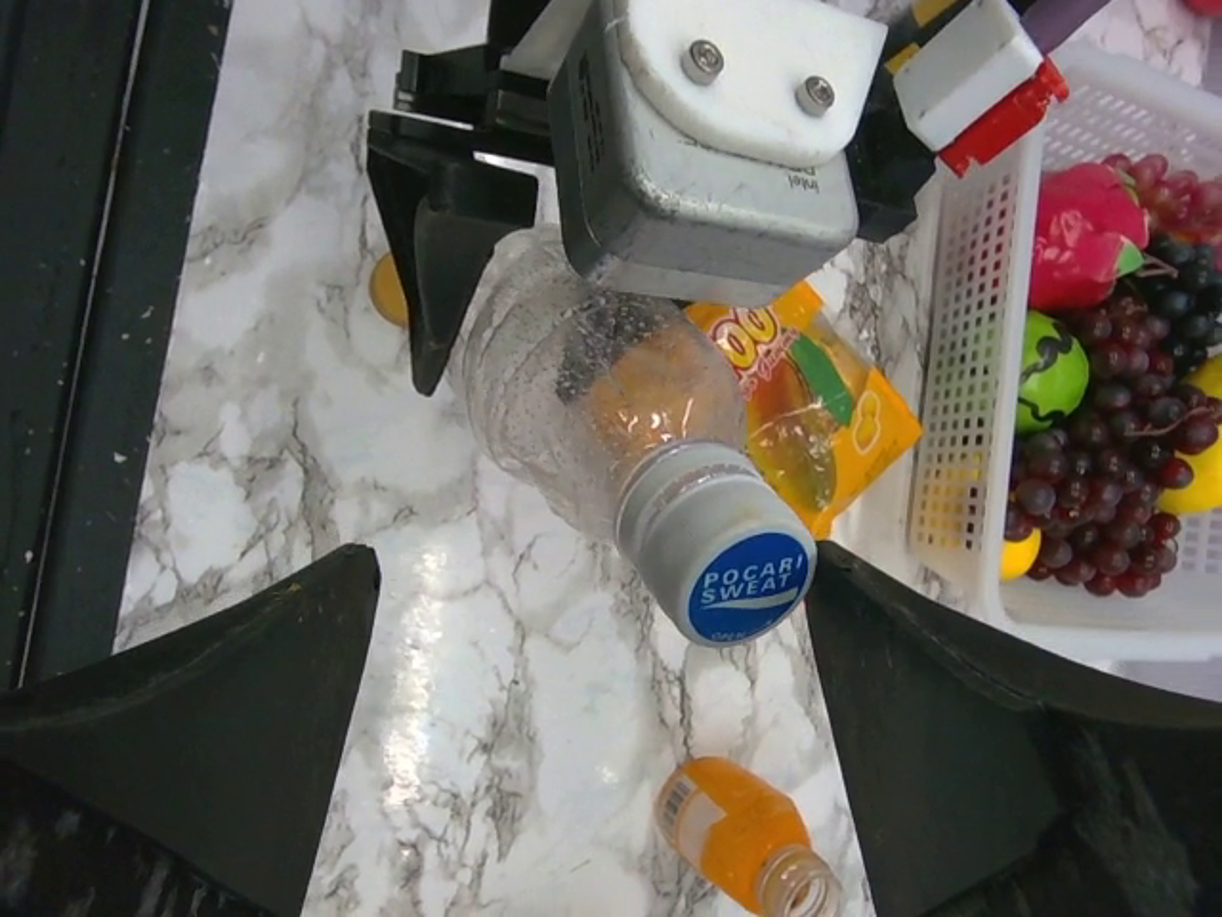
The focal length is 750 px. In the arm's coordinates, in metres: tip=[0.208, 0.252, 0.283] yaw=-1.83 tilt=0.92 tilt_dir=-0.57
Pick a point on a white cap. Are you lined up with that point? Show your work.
White cap: pixel (726, 558)
Spot straight below the gripper: (417, 494)
Error right in the picture ≈ 0.015 m
Error up in the picture ≈ 0.004 m
Picture right, in the arm's axes = (cos(yaw), sin(yaw)) = (cos(-1.83), sin(-1.83)) = (-0.256, -0.967)
Picture up, in the arm's axes = (-sin(yaw), cos(yaw)) = (0.967, -0.256)
Move = error right * picture right + error up * picture up = 0.015 * (-0.256, -0.967) + 0.004 * (0.967, -0.256) = (0.000, -0.016) m
New position = tip + move = (0.208, 0.252) + (0.000, -0.016) = (0.208, 0.236) m
Length of the move = sqrt(0.000^2 + (-0.016)^2) = 0.016 m
Lined up (within 0.02 m)? 0.016 < 0.02, so yes
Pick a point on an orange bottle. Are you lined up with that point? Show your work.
Orange bottle: pixel (736, 831)
Spot straight below the gripper: (417, 494)
Error right in the picture ≈ 0.153 m
Error up in the picture ≈ -0.179 m
Picture right, in the arm's axes = (cos(yaw), sin(yaw)) = (cos(-1.83), sin(-1.83)) = (-0.256, -0.967)
Picture up, in the arm's axes = (-sin(yaw), cos(yaw)) = (0.967, -0.256)
Move = error right * picture right + error up * picture up = 0.153 * (-0.256, -0.967) + (-0.179) * (0.967, -0.256) = (-0.212, -0.102) m
New position = tip + move = (0.208, 0.252) + (-0.212, -0.102) = (-0.004, 0.150) m
Length of the move = sqrt((-0.212)^2 + (-0.102)^2) = 0.235 m
Lined up (within 0.02 m)? 0.235 >= 0.02, so no
